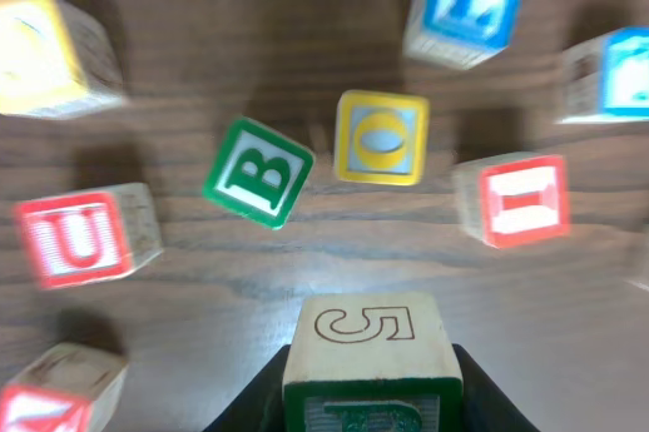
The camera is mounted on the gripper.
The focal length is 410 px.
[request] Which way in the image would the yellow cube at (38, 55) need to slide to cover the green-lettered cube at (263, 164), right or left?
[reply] Right.
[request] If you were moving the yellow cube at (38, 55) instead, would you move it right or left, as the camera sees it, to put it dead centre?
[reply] Right.
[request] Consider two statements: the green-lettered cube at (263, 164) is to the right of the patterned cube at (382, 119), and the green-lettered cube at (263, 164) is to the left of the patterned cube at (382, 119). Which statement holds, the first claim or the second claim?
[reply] The second claim.
